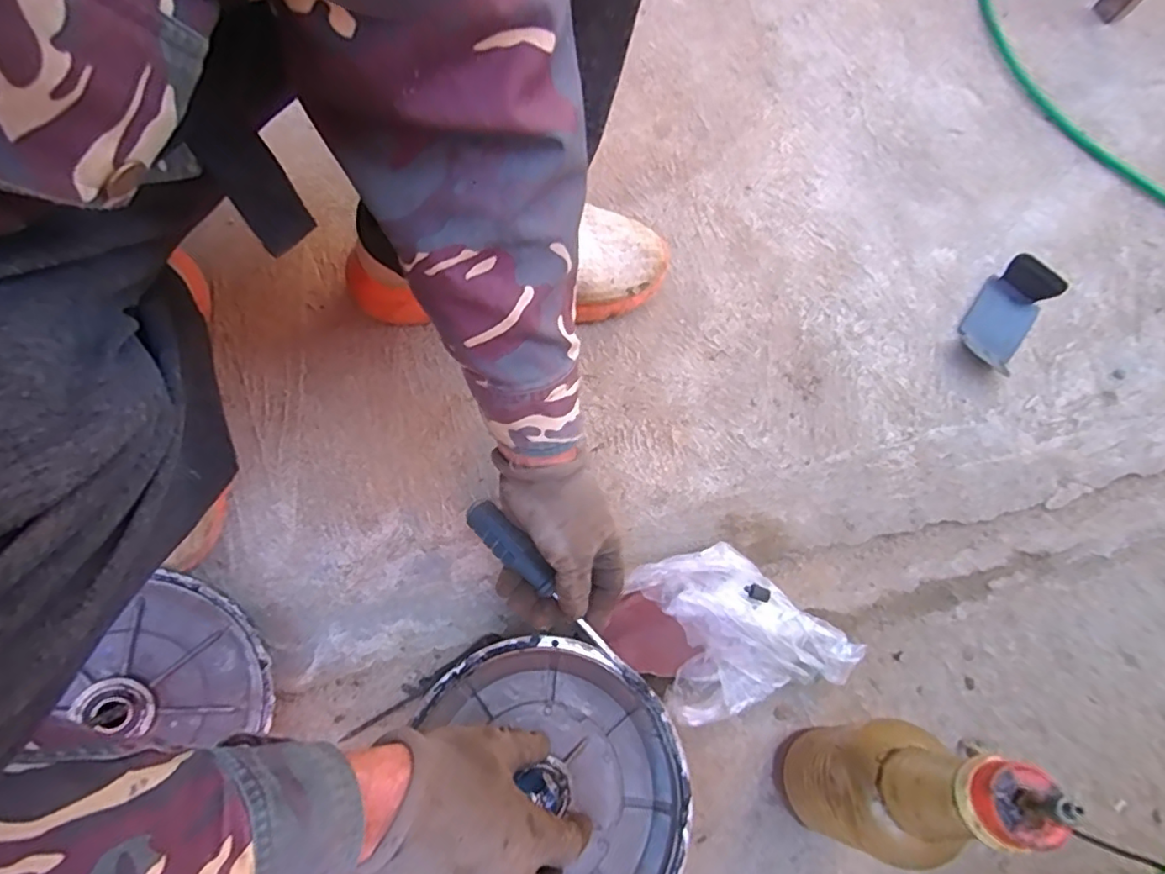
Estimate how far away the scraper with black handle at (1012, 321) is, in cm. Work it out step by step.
Edge pixels: (1043, 263), (977, 358)
Real size ≈ 11.5 cm
Apparent size = sqrt((1043 - 977)^2 + (358 - 263)^2) = 116 px
Focal length ≈ 590 px
Distance = focal length * real size / apparent size = 590 * 11.5 / 116 = 58.5 cm
